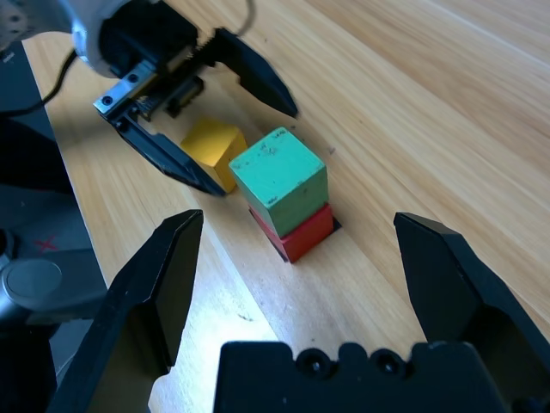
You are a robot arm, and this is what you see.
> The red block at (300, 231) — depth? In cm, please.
~21.3 cm
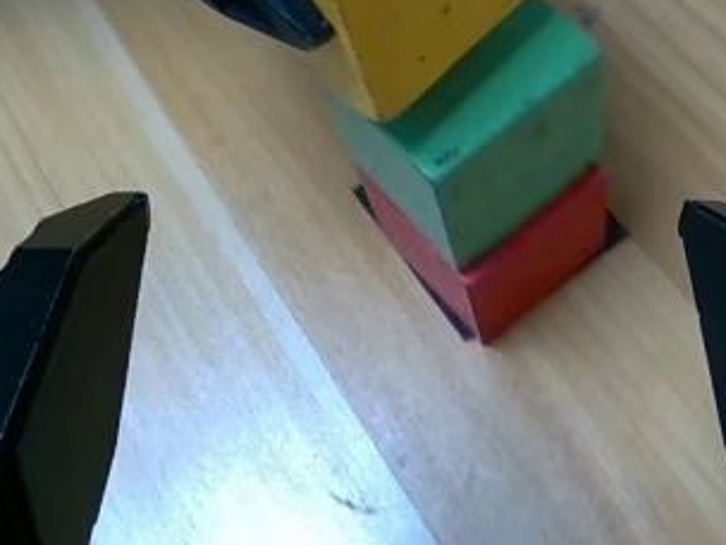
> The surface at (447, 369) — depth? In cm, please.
~23.1 cm
